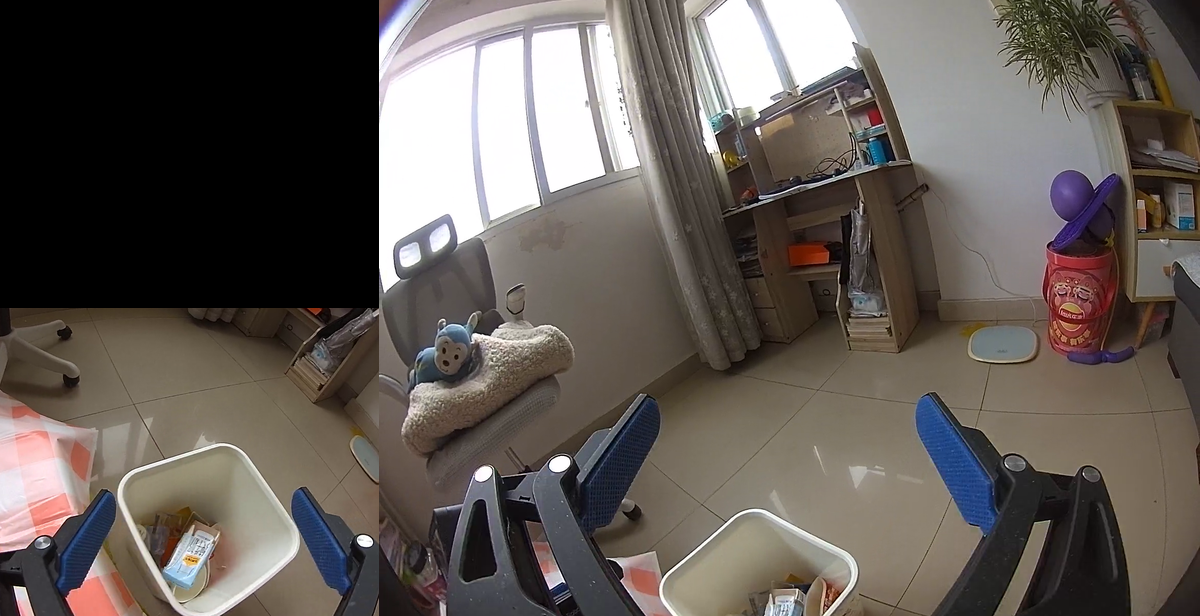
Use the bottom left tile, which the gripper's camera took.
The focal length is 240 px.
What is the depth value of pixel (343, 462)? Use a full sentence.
Seen from the camera, pixel (343, 462) lies at a depth of 93.2 cm.
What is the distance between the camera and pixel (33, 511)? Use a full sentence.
As far as I can tell, pixel (33, 511) is 25.6 cm from the camera.
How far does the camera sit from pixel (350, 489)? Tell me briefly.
Along the camera's viewing axis, pixel (350, 489) is 84.5 cm out.
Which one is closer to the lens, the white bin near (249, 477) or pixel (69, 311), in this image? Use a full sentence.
Weighing the white bin near (249, 477) against pixel (69, 311) for camera distance, the nearer is the white bin near (249, 477).
